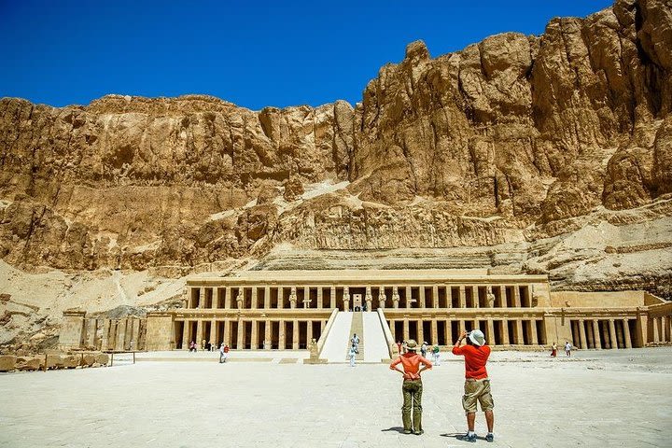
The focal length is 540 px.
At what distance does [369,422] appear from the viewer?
11.3m

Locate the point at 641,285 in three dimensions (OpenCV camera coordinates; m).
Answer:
(32.89, 6.58, 57.72)

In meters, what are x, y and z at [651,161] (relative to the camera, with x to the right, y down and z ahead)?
(45.51, -9.10, 77.50)

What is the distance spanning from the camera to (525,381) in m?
20.8

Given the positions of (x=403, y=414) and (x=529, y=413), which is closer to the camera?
(x=403, y=414)

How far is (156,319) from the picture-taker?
5503cm

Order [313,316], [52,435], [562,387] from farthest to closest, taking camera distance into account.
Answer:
[313,316] > [562,387] > [52,435]

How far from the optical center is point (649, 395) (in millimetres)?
15125

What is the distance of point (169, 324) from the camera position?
54.8 m

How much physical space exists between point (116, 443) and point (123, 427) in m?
1.61

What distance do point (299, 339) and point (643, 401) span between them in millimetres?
44105

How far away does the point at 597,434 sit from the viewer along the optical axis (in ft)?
31.6

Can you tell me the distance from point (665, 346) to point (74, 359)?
43812 mm

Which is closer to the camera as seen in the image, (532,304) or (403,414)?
(403,414)

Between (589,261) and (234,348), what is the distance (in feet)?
143

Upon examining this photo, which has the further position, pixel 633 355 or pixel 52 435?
pixel 633 355

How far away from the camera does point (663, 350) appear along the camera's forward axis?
39.3 m

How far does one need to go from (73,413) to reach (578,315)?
166ft

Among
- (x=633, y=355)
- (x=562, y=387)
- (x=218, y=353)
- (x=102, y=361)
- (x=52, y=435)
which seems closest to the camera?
(x=52, y=435)

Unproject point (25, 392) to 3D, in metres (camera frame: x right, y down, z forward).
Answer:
(-9.52, 5.17, 16.45)

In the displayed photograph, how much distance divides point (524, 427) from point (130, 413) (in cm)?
861

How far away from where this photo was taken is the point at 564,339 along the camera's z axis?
51.8m

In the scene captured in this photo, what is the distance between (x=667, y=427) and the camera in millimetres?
10008
